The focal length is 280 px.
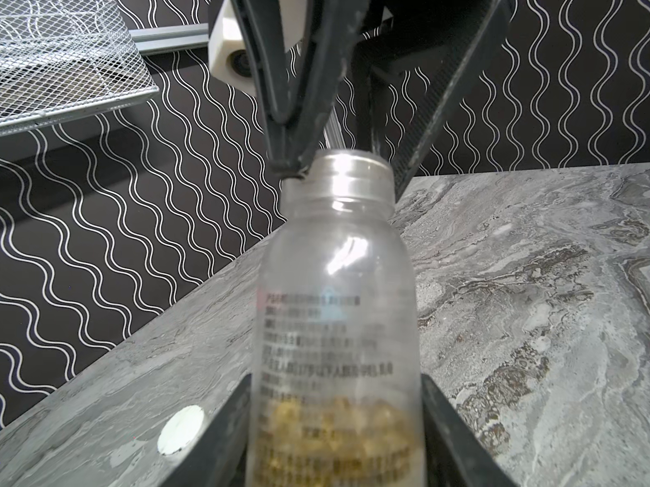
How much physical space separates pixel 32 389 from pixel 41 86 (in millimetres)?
400

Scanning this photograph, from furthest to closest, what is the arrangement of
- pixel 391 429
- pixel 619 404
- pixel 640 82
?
pixel 640 82
pixel 619 404
pixel 391 429

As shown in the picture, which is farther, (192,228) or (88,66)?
(192,228)

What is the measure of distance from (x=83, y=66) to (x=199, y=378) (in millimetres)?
380

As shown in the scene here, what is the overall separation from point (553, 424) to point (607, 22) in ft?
1.69

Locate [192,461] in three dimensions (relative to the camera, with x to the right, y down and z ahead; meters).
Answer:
(-0.029, 0.045, 0.067)

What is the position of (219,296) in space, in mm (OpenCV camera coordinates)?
(-179, 83, 496)

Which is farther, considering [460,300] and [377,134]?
[460,300]

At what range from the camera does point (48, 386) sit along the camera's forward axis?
0.46m

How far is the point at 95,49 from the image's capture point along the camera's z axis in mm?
368

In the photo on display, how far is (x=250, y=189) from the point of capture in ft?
2.16

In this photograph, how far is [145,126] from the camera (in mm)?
513

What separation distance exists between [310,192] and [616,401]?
0.26 meters

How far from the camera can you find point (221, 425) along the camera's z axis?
0.08 metres

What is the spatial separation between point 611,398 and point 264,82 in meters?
0.28

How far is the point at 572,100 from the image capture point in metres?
0.43

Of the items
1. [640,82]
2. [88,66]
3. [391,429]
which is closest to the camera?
[391,429]

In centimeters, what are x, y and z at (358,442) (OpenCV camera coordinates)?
(0.8, 4.1, 6.4)

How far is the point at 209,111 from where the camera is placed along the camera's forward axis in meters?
0.58

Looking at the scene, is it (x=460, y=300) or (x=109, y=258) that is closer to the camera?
(x=460, y=300)

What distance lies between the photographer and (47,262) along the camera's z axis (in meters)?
0.45

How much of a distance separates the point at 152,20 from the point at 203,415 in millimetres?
615

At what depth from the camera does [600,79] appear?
15.66 inches
